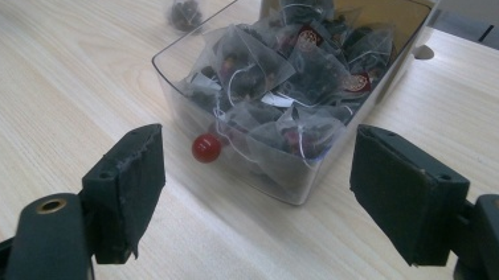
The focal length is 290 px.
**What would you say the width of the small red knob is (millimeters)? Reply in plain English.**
The width of the small red knob is 17 mm.

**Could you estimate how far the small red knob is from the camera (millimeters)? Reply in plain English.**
The small red knob lies at roughly 168 mm from the camera.

